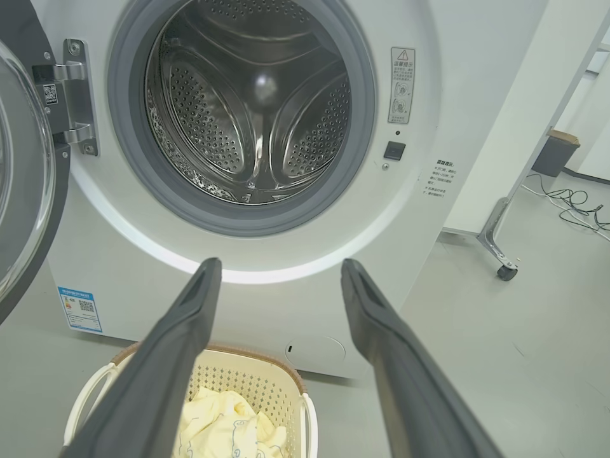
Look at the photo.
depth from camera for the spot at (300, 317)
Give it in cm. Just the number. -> 53.1
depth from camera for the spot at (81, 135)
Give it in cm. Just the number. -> 36.0
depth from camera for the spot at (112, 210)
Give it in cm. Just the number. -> 43.4
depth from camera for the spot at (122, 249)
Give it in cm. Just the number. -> 45.6
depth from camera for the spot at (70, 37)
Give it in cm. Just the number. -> 31.8
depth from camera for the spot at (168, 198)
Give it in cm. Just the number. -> 43.4
